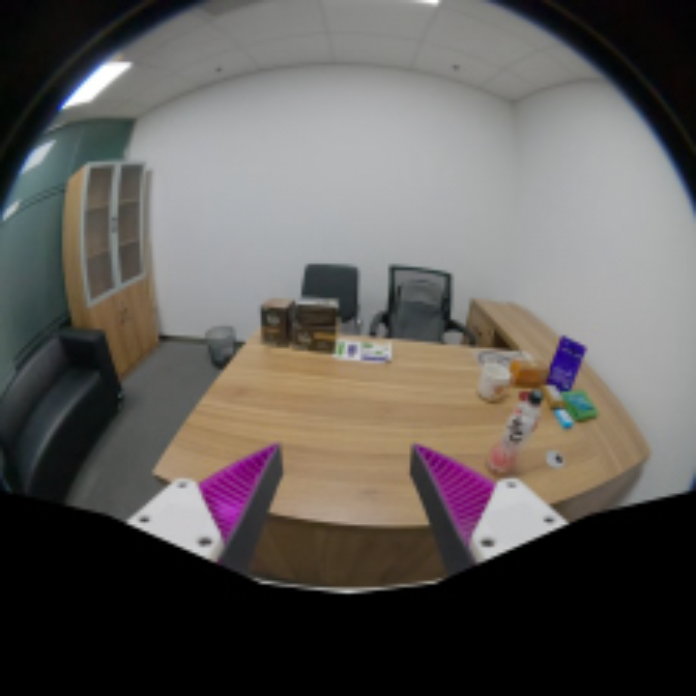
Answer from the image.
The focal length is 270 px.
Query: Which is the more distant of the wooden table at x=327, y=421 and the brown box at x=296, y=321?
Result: It's the brown box.
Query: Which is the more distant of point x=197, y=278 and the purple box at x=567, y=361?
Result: It's point x=197, y=278.
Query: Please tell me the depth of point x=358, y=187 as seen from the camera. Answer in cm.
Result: 169.8 cm.
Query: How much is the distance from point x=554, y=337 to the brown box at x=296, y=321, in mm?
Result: Roughly 1404 mm in a straight line.
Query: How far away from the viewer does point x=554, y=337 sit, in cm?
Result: About 123.1 cm from the camera.
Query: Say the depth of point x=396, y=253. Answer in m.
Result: I'd say 1.906 m.
